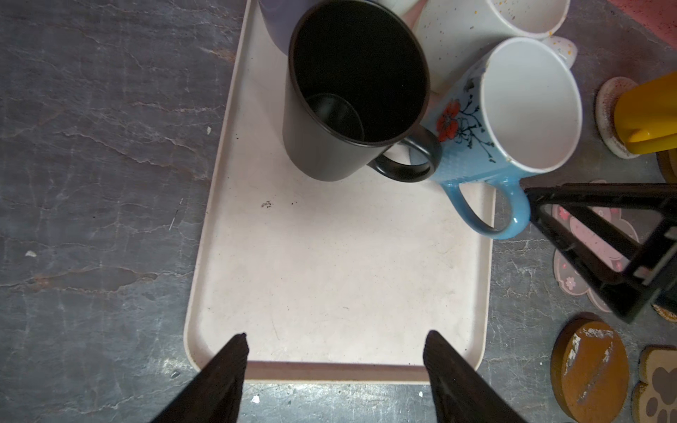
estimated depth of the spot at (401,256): 23 cm
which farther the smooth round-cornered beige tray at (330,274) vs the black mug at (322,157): The smooth round-cornered beige tray
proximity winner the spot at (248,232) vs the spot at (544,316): The spot at (248,232)
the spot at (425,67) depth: 14 cm
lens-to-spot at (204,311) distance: 19 cm
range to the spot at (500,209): 27 cm
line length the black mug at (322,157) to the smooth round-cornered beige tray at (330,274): 10 cm
